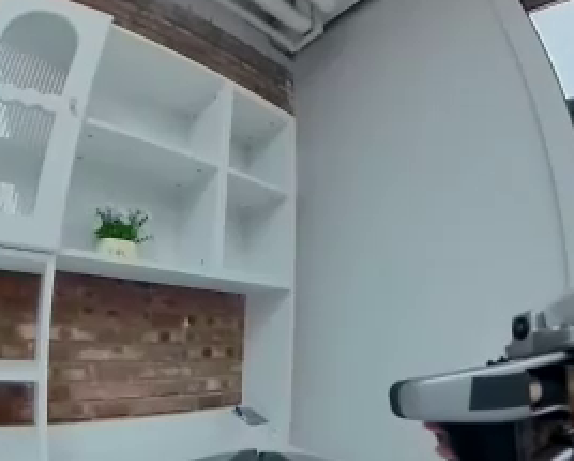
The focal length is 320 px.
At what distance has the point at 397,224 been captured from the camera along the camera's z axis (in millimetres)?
1195

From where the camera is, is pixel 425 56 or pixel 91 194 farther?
pixel 425 56

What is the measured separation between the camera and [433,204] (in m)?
1.114

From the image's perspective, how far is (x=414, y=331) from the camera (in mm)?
1039

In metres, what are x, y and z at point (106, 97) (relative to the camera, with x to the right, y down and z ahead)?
(-0.575, -0.456, 0.960)

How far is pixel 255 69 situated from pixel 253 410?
1.606m

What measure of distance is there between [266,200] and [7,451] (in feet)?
3.630

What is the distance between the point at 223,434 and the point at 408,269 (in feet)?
2.766

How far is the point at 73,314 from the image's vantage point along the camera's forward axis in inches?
31.92

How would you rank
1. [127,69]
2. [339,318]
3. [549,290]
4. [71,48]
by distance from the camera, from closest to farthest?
1. [71,48]
2. [549,290]
3. [127,69]
4. [339,318]

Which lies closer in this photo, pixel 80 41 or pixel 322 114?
pixel 80 41

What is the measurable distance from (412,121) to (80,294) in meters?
1.328

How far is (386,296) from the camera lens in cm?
114.6

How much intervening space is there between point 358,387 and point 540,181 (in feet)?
3.047

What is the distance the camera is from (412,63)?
4.308 feet

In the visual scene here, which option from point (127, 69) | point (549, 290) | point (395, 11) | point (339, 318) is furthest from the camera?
point (395, 11)

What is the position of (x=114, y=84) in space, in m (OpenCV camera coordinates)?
(-0.551, -0.502, 0.971)

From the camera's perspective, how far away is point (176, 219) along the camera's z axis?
3.450 ft

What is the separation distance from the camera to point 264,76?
5.548ft

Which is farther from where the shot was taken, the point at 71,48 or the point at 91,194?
the point at 91,194

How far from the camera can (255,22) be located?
4.900ft

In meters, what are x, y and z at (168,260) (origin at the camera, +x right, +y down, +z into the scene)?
(-0.382, 0.090, 0.999)

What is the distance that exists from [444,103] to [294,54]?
3.503 ft
